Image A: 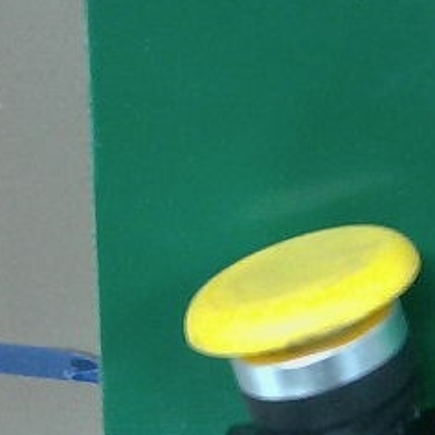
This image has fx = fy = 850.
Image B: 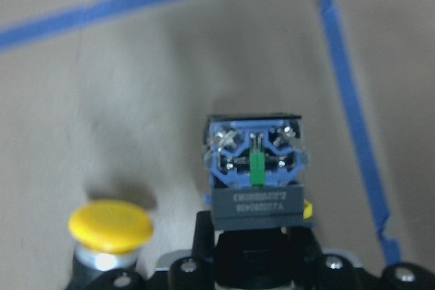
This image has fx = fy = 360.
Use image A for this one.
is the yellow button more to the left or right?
right
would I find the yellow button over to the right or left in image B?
left
